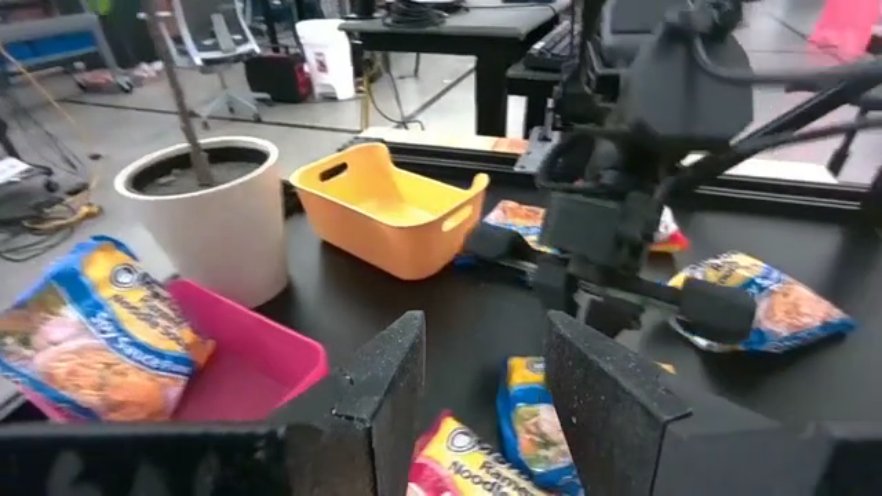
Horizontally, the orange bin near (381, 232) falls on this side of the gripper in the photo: left
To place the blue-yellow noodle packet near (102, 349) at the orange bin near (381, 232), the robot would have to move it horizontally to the right in the image.
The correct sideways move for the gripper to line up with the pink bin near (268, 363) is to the left.
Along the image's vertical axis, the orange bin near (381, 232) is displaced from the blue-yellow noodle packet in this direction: up.
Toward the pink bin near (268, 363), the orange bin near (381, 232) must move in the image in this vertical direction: down.
